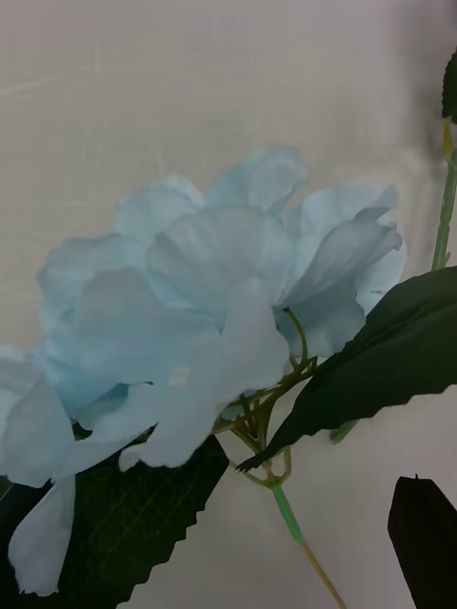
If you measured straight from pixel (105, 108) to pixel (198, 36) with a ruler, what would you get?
6 cm
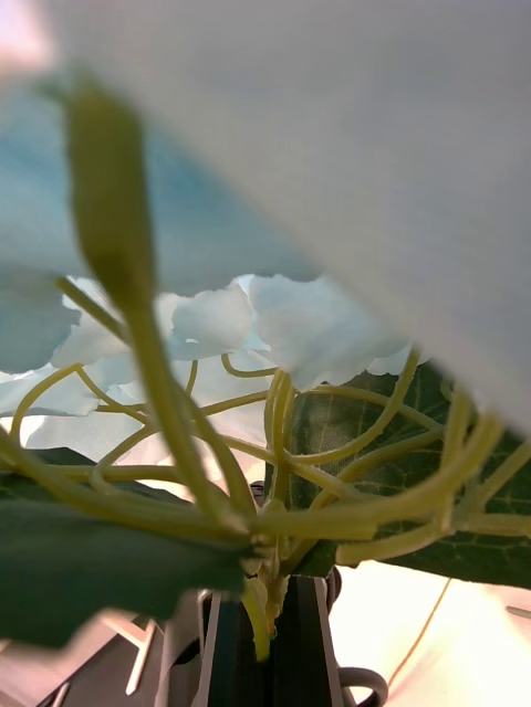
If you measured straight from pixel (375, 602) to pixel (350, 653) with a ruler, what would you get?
6 cm
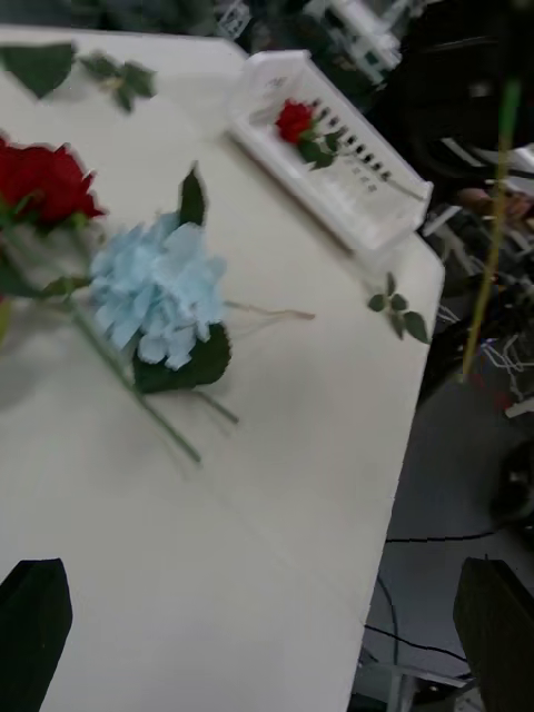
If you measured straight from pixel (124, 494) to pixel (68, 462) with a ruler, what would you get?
5 cm
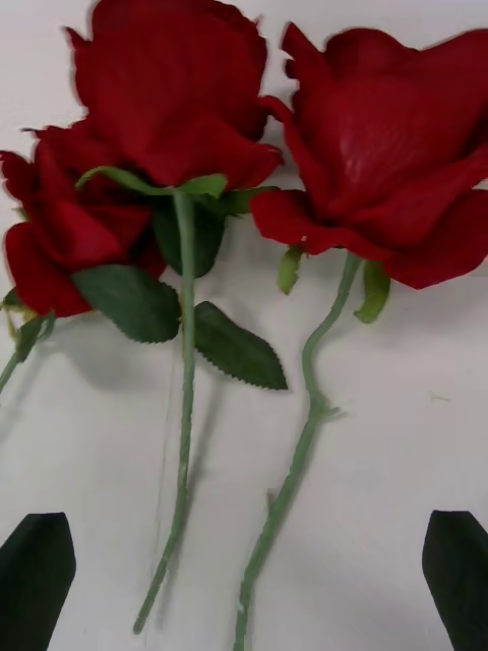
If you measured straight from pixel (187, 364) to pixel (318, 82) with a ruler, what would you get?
13 cm
